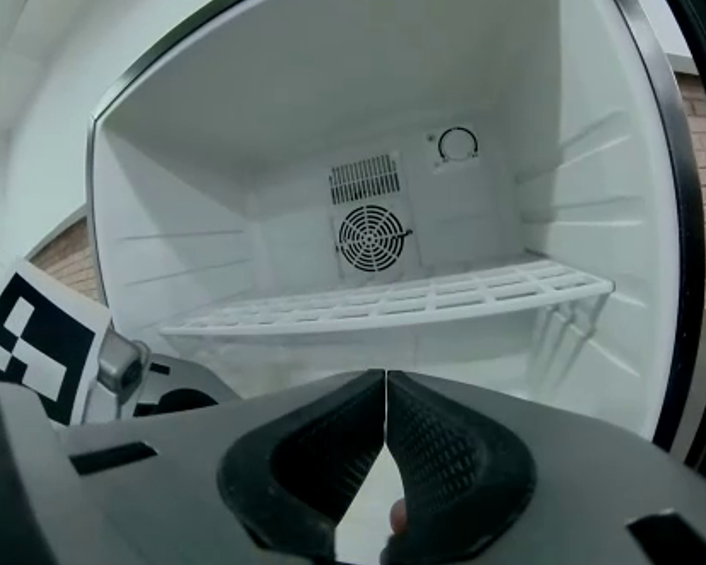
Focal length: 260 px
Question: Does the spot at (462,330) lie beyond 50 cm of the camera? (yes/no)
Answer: no

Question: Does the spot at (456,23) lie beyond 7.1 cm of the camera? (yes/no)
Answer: yes

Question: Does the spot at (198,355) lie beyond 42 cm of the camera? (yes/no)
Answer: no

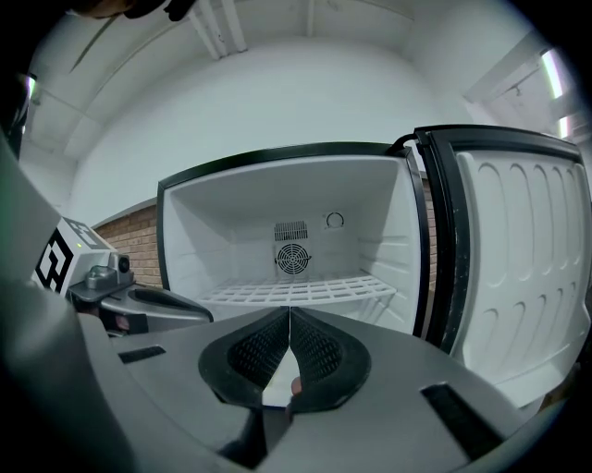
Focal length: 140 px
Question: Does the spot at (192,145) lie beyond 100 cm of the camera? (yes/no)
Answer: no

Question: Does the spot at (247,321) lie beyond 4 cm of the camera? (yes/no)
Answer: yes

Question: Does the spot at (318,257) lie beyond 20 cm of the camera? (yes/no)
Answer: yes

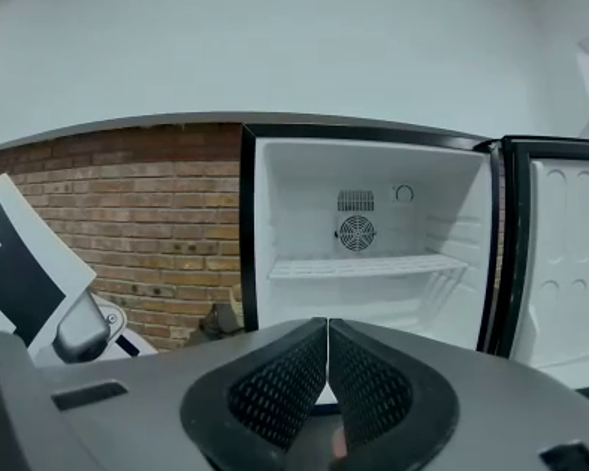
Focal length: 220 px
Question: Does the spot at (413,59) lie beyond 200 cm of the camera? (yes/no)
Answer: no

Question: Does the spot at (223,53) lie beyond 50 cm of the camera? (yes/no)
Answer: yes

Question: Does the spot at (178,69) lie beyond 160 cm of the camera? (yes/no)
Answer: no

